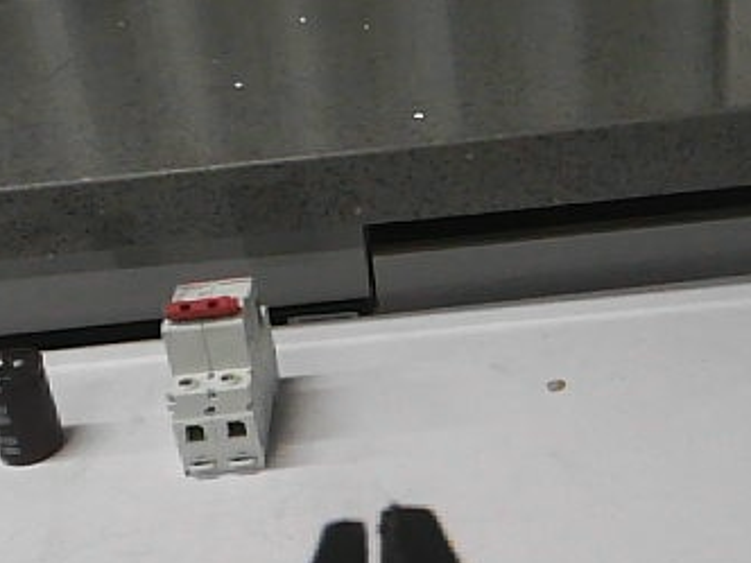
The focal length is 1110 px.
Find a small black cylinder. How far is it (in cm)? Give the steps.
Position in the image: (10, 378)
Endpoints: (1, 351), (38, 460)
Apparent size = √((38 - 1)² + (460 - 351)²) = 115 px
Actual size ≈ 5.2 cm
Distance = focal length · actual size / apparent size = 1110 · 5.2 / 115 = 50.2 cm
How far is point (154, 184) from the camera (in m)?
0.56
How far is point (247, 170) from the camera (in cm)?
55.2
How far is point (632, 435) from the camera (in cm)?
47.1
